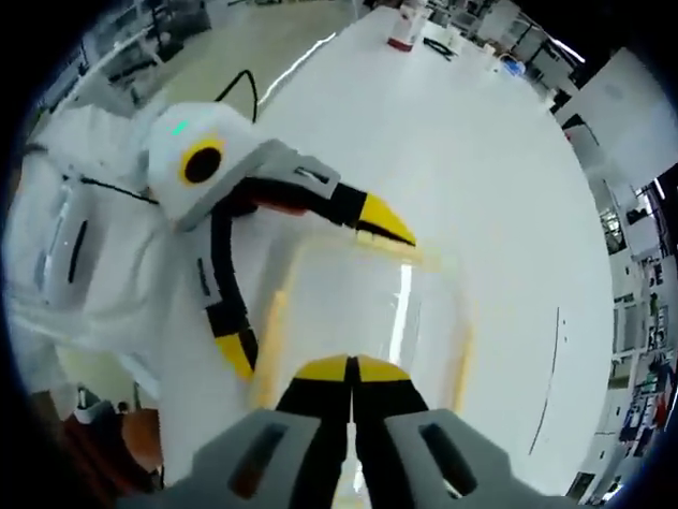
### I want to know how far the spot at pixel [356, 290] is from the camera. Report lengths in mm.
206 millimetres or so.

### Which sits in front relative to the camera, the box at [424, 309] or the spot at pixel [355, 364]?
The spot at pixel [355, 364] is in front.

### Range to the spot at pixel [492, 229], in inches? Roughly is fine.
Approximately 10 inches.

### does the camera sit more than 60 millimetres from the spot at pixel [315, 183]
Yes

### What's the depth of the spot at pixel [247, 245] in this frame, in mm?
Its depth is about 203 millimetres.

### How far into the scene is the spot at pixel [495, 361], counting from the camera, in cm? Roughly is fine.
It's about 20 centimetres away.

